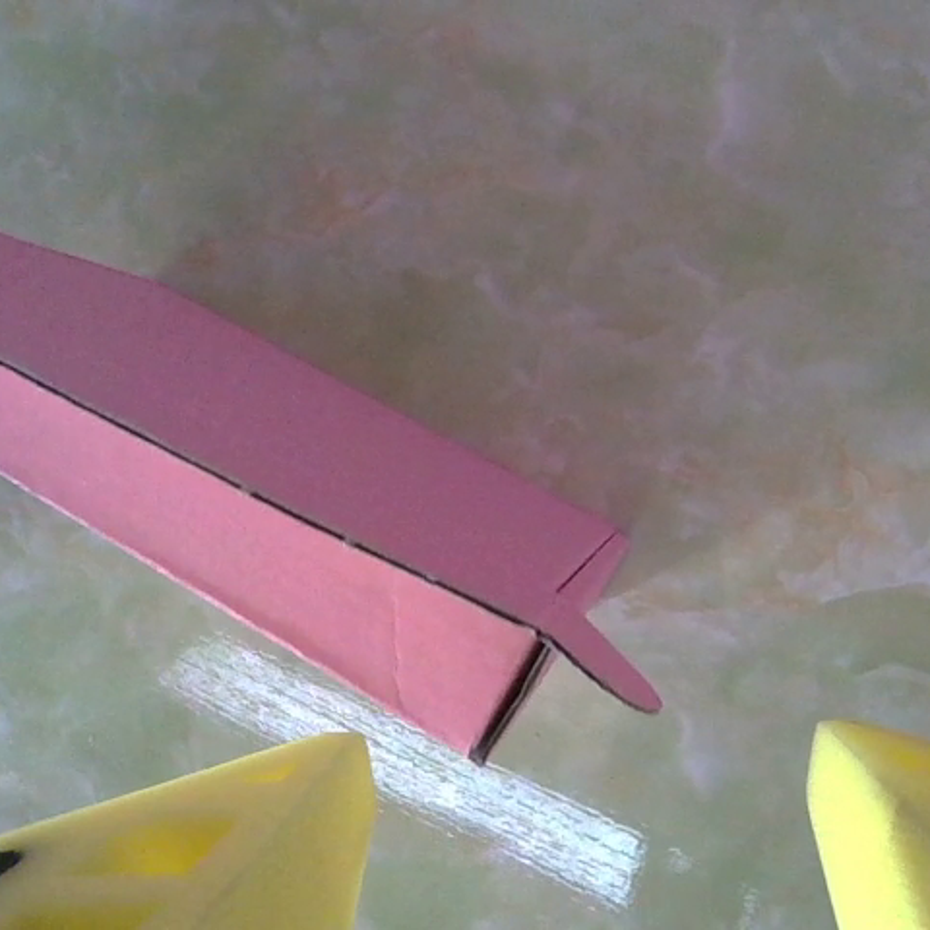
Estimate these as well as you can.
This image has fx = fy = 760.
how far left right up down to get on the paper box at (353, 533)
Use a full sentence.
In the wrist camera view, aligning the jaws with the paper box at (353, 533) takes a move of 0.039 m left and 0.010 m up.
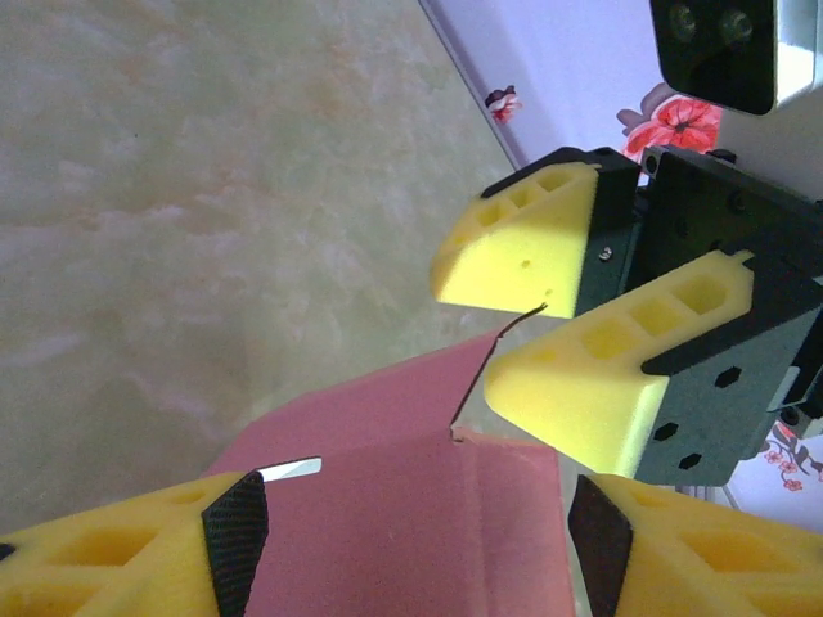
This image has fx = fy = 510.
how far left right up down to get on the paper box at (373, 545)
Use a full sentence.
In the wrist camera view, aligning the jaws with the paper box at (373, 545) takes a move of 0.010 m left and 0.029 m down.
